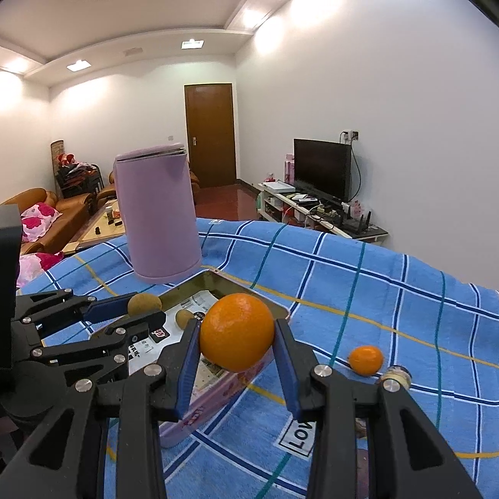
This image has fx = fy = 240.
Tell me which is smaller in real life, the orange at (237, 328) or the pink cylinder.
(a) the pink cylinder (b) the orange
(b)
In the wrist camera's frame, what's the left/right, up/down and forward/back translation from the orange at (237, 328) to the black television at (323, 165)?
(a) right 71 cm, down 83 cm and forward 160 cm (b) left 71 cm, down 83 cm and forward 160 cm (c) right 71 cm, up 83 cm and forward 160 cm (d) left 71 cm, up 83 cm and forward 160 cm
(c)
camera frame: the location of the black television at (323, 165) relative to the pink cylinder at (152, 177), as left/right, up/down, forward/back distances?
(a) left 83 cm, up 68 cm and forward 139 cm (b) right 83 cm, down 68 cm and forward 139 cm (c) left 83 cm, down 68 cm and forward 139 cm (d) right 83 cm, up 68 cm and forward 139 cm
(d)
